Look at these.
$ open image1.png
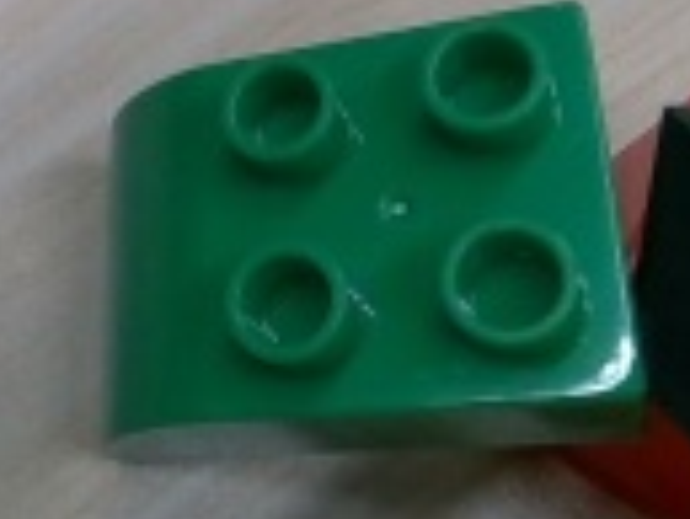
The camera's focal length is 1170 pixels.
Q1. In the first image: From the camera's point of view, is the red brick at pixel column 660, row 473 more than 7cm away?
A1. yes

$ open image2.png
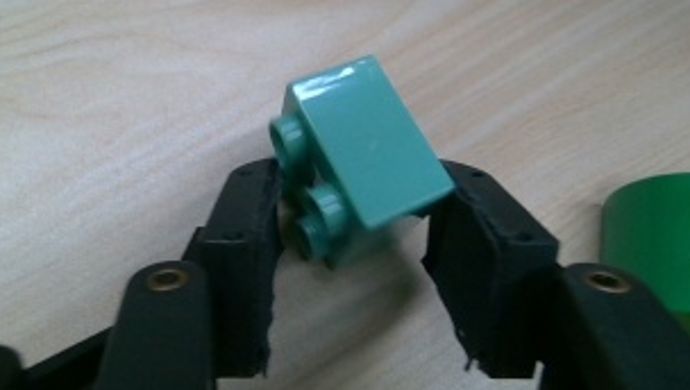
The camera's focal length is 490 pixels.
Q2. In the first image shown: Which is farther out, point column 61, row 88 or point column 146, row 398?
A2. point column 61, row 88

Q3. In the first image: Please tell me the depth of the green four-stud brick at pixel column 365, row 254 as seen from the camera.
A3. about 10.4cm

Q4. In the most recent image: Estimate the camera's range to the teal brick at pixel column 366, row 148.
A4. about 8.5cm

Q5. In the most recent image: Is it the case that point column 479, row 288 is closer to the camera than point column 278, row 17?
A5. yes

